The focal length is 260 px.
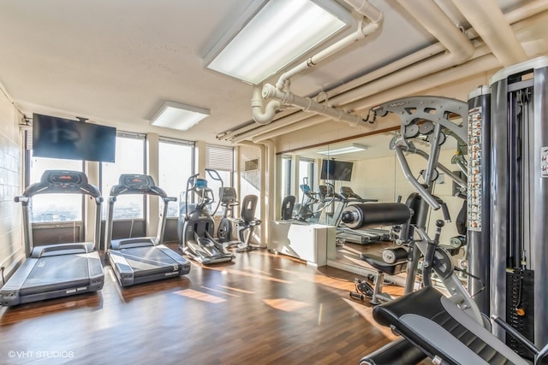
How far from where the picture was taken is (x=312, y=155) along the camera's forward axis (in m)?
5.46

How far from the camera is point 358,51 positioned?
8.22ft

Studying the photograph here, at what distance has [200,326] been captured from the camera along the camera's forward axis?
2.47 meters

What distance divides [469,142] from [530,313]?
1.15 meters

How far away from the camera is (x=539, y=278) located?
155cm

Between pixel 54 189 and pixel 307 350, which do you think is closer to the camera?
pixel 307 350

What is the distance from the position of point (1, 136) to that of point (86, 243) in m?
2.04

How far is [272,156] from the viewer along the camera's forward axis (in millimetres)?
5980

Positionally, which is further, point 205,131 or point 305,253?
point 205,131

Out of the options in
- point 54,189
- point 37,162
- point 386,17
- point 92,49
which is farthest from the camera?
point 37,162

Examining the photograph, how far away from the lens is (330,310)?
111 inches

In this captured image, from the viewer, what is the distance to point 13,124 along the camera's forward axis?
4.09 metres

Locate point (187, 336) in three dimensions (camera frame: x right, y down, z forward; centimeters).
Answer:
(-76, 134, 230)

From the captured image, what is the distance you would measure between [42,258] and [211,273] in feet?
8.02

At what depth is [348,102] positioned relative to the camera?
10.9 feet

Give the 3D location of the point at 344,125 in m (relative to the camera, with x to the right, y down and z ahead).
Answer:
(1.19, -0.97, 4.46)

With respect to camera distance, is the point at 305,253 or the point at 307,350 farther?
the point at 305,253

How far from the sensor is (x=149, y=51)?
2521mm

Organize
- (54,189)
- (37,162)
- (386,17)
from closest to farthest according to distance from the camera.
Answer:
1. (386,17)
2. (54,189)
3. (37,162)

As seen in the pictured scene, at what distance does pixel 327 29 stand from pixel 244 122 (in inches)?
126

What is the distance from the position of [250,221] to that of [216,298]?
9.01ft

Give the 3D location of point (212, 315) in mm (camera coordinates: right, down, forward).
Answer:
(-621, 1355, 2676)

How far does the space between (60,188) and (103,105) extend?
1.48 metres
